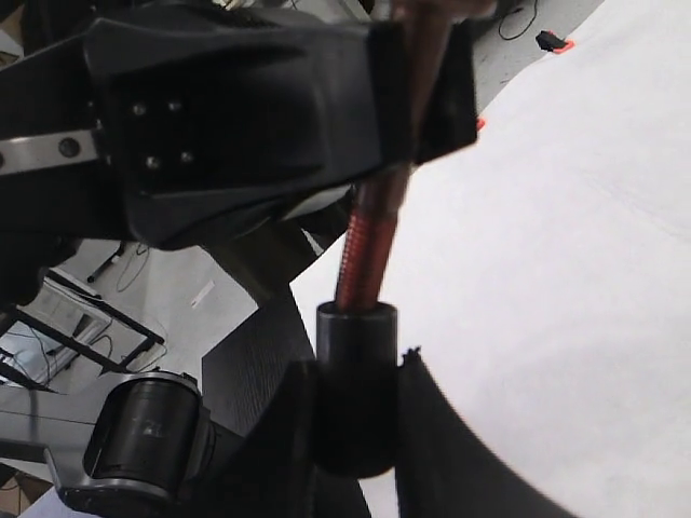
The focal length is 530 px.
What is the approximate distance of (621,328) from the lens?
1.202 ft

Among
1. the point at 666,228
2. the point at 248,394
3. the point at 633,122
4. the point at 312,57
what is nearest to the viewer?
the point at 312,57

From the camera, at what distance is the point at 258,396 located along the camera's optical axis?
582 mm

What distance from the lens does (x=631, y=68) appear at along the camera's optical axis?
0.522 m

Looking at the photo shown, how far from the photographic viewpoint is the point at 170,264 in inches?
131.15

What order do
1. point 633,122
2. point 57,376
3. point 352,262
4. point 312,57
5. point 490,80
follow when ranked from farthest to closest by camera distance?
point 57,376 → point 490,80 → point 633,122 → point 352,262 → point 312,57

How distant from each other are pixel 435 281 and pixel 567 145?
0.182 meters

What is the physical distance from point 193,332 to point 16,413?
2.254 meters

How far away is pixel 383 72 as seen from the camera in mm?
76

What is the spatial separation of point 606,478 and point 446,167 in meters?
0.380

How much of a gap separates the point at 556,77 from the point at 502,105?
64 millimetres

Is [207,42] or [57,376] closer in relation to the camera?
[207,42]

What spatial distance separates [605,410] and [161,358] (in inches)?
99.62

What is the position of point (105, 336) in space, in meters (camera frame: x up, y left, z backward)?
(-0.599, 1.473, -3.213)

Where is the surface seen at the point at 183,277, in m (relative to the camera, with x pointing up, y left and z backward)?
(-0.238, 0.962, -3.058)

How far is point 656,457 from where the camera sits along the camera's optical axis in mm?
305

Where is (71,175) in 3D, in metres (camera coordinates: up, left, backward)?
(0.015, 0.066, -0.127)

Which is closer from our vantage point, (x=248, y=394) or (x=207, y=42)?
(x=207, y=42)

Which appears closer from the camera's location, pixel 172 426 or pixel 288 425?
pixel 288 425

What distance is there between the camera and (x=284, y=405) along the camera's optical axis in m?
0.096

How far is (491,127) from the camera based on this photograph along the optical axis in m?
0.610

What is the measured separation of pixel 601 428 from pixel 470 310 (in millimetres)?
150

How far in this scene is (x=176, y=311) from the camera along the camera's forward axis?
282.0 cm
